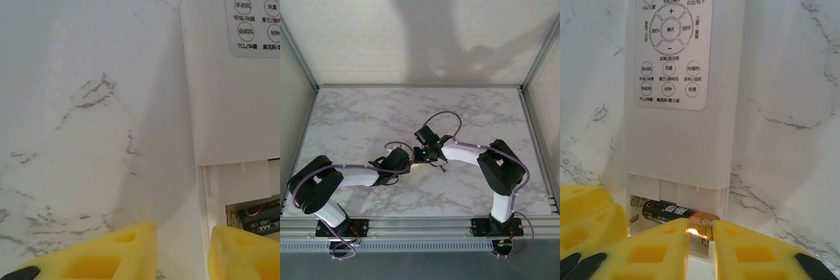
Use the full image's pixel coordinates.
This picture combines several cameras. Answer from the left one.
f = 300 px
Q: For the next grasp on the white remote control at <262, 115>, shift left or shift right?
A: Right.
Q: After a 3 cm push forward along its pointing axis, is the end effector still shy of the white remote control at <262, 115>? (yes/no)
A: No.
